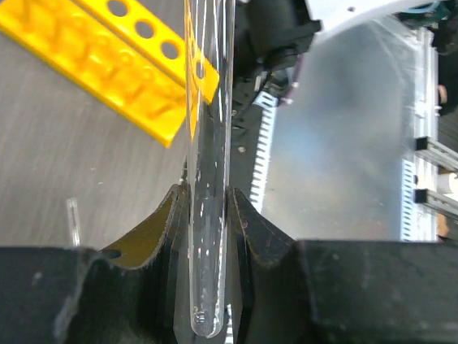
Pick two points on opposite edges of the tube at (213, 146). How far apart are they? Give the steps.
True size ≈ 1.8 cm
Endpoints: (187, 146), (229, 146)
Apparent size = 229 − 187 = 42 px
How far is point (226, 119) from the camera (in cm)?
13.2
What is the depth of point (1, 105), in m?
0.323
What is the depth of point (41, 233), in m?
0.323
